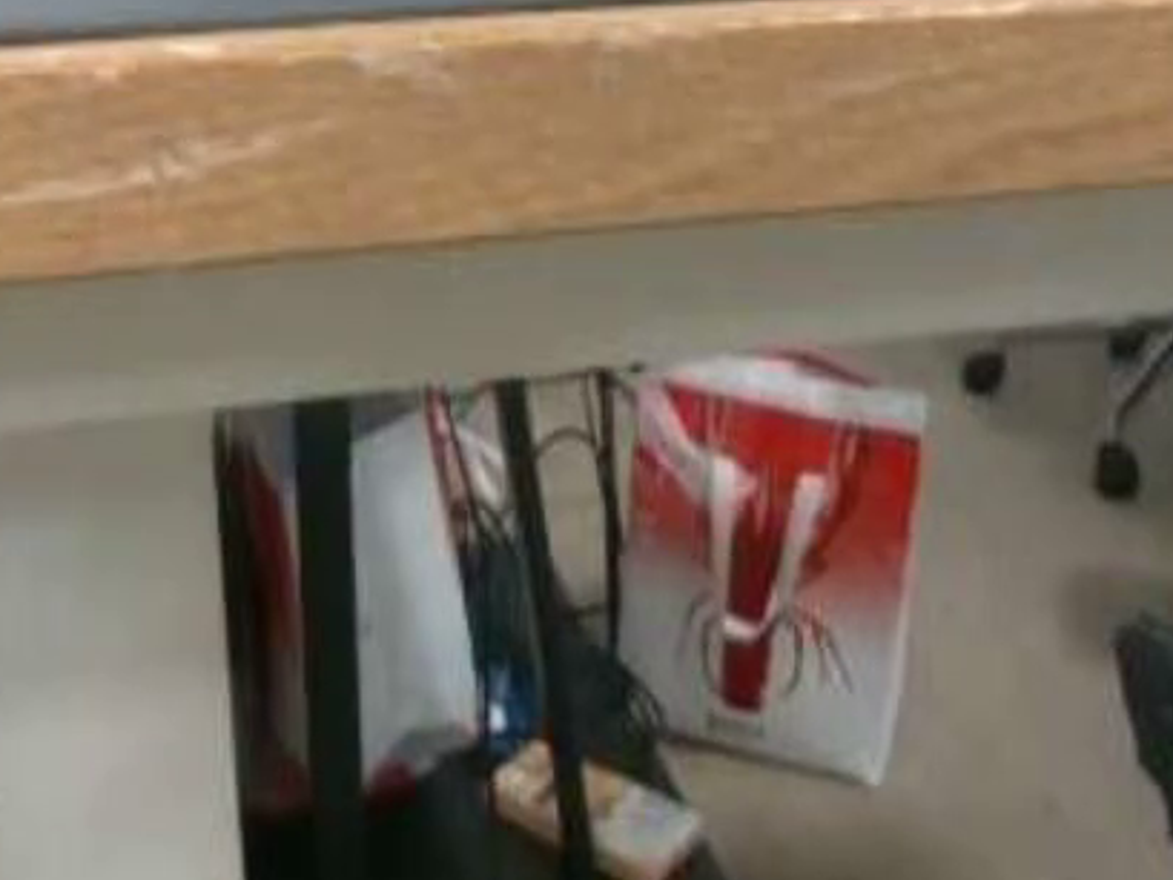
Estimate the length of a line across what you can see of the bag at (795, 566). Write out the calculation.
Real size ≈ 29.3 cm
Endpoints: (624, 551), (910, 577)
Size in the image = √((910 − 624)² + (577 − 551)²) = 287 px
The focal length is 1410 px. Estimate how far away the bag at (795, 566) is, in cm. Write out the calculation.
Depth = focal length × real size ÷ size in the image = 1410 × 29.3 ÷ 287 = 143.9 cm
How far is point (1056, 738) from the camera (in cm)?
146.0
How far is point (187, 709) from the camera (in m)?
0.959
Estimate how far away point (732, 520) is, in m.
1.423
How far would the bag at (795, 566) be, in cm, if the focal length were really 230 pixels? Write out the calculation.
Depth = focal length × real size ÷ size in the image = 230 × 29.3 ÷ 287 = 23.5 cm
